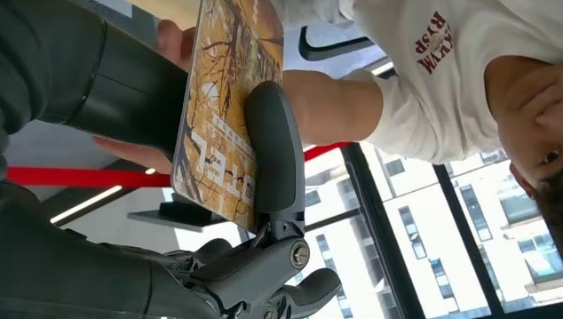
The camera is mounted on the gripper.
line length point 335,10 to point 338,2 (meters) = 0.04
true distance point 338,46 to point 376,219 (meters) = 2.42
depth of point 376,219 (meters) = 3.27
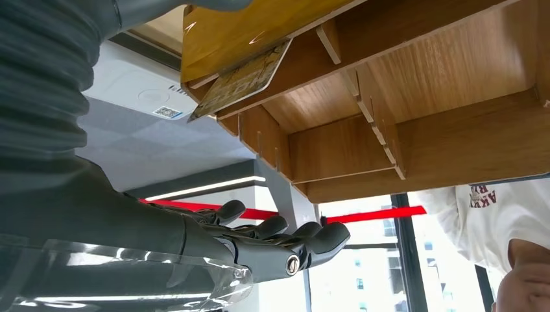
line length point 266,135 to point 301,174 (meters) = 0.05
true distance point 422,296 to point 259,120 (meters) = 3.40
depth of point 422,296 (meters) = 2.89
